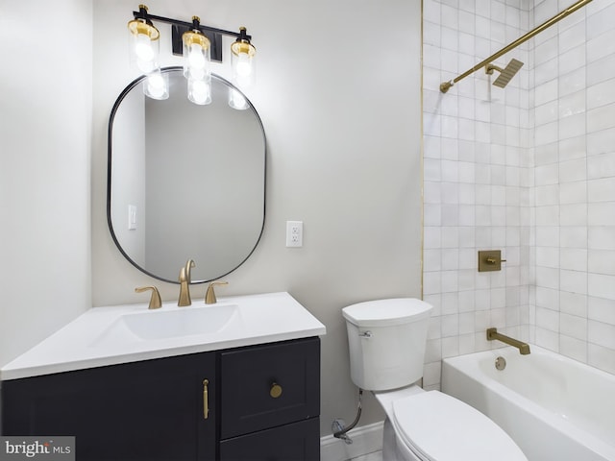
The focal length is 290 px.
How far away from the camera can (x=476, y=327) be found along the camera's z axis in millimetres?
1734

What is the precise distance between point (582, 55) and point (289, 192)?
69.8 inches

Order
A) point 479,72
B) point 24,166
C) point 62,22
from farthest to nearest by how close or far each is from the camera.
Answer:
1. point 479,72
2. point 62,22
3. point 24,166

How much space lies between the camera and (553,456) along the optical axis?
1.10 m

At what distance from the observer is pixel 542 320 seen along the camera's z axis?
1.81 m

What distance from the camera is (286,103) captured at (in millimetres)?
1356

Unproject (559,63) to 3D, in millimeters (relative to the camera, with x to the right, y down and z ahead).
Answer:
(1466, -969, 1708)

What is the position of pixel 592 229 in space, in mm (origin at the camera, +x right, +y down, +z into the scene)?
(1513, -8, 1561)

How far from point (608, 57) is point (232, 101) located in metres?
1.89

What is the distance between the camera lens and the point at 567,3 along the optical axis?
5.53ft

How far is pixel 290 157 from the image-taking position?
136 centimetres

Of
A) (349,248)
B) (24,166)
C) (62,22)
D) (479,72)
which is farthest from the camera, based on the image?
(479,72)

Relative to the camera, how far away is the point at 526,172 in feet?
6.09

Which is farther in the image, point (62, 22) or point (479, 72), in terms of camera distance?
point (479, 72)

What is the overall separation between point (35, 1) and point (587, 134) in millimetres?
2365

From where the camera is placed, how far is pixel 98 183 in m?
1.13

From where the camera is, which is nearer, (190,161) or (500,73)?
(190,161)

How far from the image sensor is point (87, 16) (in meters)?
1.08

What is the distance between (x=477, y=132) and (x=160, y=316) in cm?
189

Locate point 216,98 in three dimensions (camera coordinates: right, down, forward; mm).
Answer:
(-387, -563, 1252)

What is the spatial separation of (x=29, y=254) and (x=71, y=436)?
0.46 m

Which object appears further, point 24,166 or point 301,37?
point 301,37

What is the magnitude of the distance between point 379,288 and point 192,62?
131cm
